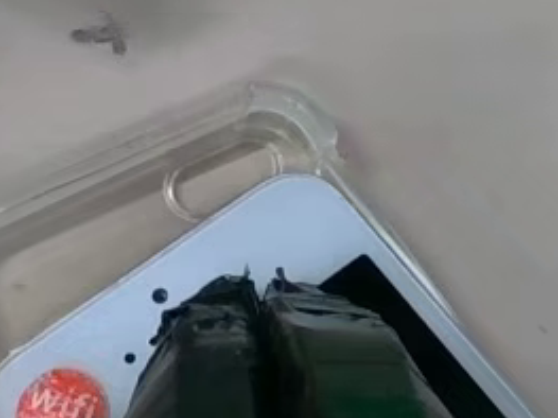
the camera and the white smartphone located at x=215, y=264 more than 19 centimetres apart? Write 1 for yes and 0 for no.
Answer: 0
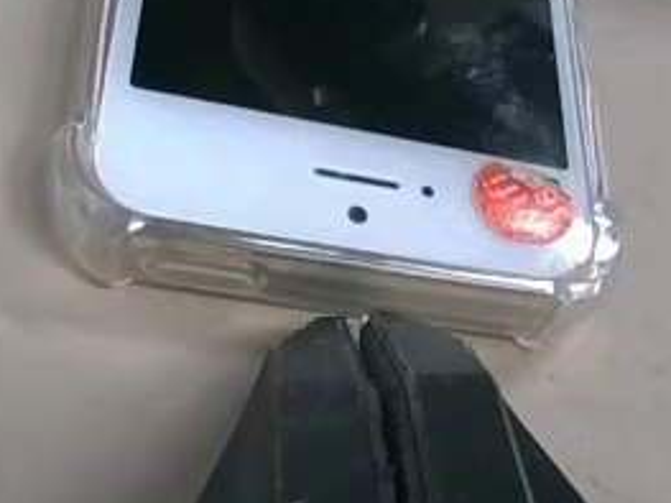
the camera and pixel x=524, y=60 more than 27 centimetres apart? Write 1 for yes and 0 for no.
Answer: 0
